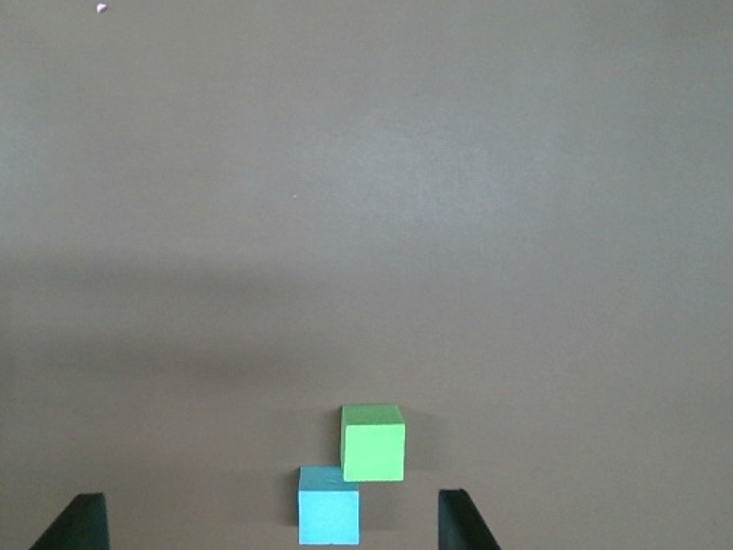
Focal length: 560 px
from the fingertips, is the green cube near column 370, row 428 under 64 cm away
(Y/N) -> Y
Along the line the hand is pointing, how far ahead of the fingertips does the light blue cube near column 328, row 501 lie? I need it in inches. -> 15.0 in forward.
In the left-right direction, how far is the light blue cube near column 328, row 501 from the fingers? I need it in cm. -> My estimate is 3.2 cm right.
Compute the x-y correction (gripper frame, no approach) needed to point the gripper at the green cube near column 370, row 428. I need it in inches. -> It's 2.9 in right and 4.6 in down in the gripper's frame.
